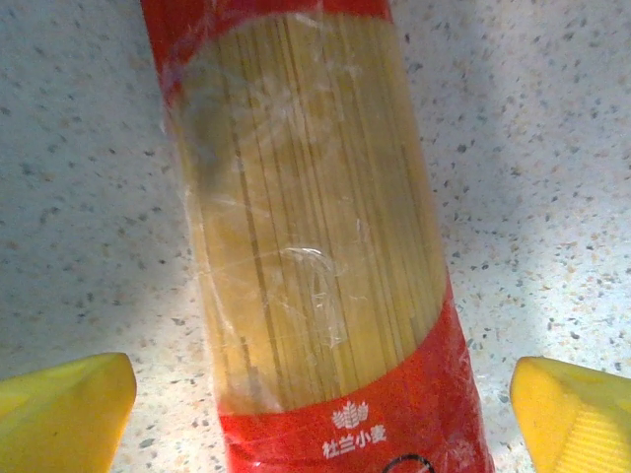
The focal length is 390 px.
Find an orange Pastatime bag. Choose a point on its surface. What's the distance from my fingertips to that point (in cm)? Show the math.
Where the fingertips would meet: at (320, 376), depth ~ 9.3 cm
Orange Pastatime bag: at (342, 373), depth ~ 10.8 cm
Ahead = object depth - fingertip depth = 10.8 - 9.3 = 1.5 cm
Right of the fingertips ~ 0.6 cm
Down from the fingertips ~ 0.5 cm
Straight-line distance = sqrt(ahead**2 + right**2 + down**2) = sqrt(1.5**2 + 0.6**2 + 0.5**2) = 1.7 cm
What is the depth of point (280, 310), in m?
0.108
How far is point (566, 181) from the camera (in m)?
0.155
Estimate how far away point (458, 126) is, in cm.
15.0
